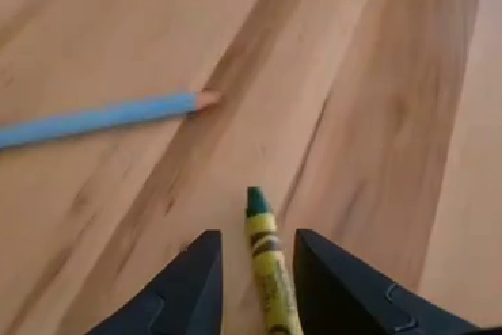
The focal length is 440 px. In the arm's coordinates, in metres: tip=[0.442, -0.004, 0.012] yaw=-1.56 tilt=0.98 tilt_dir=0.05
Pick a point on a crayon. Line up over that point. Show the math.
Crayon: at (273, 299)
Where the gripper would land: (256, 272)
Error right in the image ≈ 0.004 m
Error up in the image ≈ -0.008 m
Image right, in the arm's axes = (cos(yaw), sin(yaw)) = (cos(-1.56), sin(-1.56)) = (0.011, -1.000)
Image up, in the arm's axes = (-sin(yaw), cos(yaw)) = (1.000, 0.011)
Move = error right × image right + error up × image up = 0.004 × (0.011, -1.000) + (-0.008) × (1.000, 0.011) = (-0.008, -0.004) m
New position = tip + move = (0.442, -0.004) + (-0.008, -0.004) = (0.434, -0.008) m
Distance to move = √((-0.008)² + (-0.004)²) = 0.009 m
Lined up already (within 0.02 m)? 0.009 < 0.02, so yes
